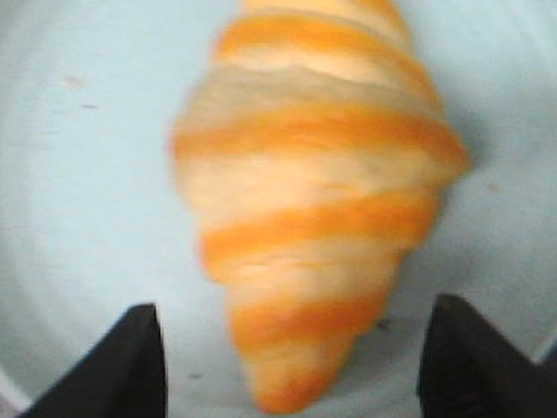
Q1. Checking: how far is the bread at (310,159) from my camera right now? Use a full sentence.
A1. In camera coordinates, the bread at (310,159) has a depth of 192 mm.

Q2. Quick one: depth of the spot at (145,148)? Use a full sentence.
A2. From the lens, the spot at (145,148) is about 245 mm away.

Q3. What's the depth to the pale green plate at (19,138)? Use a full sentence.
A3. The pale green plate at (19,138) appears at a camera distance of 245 mm.

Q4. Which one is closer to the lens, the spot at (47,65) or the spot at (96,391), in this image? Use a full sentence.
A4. Weighing the spot at (47,65) against the spot at (96,391) for camera distance, the nearer is the spot at (96,391).

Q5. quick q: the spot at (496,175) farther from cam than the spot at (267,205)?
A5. Yes.

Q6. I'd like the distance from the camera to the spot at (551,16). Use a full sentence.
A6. The spot at (551,16) is at a depth of 233 mm.

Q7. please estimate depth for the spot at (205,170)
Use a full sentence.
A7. Looking through the camera, the spot at (205,170) is about 203 mm away.

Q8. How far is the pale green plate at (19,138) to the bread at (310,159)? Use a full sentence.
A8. The distance of the pale green plate at (19,138) from the bread at (310,159) is about 106 mm.

